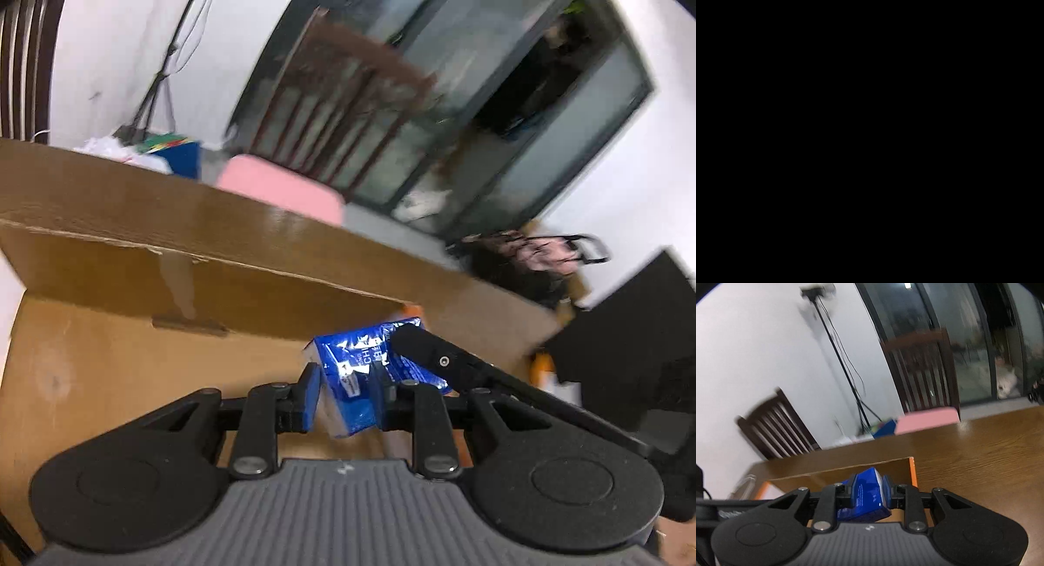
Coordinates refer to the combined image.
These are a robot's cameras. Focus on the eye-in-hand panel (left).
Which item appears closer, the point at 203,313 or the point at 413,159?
the point at 203,313

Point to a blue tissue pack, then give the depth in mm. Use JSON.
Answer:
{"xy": [349, 387], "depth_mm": 157}

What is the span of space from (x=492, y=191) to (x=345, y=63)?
5.345 feet

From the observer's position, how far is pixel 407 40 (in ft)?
4.046

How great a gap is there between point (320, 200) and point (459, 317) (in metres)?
0.604

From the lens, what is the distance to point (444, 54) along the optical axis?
4.382ft

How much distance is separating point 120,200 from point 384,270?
1.013 ft

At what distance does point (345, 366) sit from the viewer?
6.39 inches

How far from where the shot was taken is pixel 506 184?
2065 millimetres

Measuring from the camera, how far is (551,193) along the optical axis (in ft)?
6.890

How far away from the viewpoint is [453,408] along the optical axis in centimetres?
9.4

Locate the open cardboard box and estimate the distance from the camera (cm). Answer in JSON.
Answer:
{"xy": [109, 370], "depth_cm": 16.5}

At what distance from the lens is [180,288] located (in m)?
0.194

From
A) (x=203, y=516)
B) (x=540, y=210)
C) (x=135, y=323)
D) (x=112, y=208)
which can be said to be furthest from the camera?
(x=540, y=210)

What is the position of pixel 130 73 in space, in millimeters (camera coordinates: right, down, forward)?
(-1025, -1030, 1025)

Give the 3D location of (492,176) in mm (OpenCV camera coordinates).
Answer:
(1024, -809, 2034)

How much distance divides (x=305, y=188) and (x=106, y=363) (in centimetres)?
81.5

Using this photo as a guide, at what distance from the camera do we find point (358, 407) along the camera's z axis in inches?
6.06

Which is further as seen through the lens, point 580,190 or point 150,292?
point 580,190
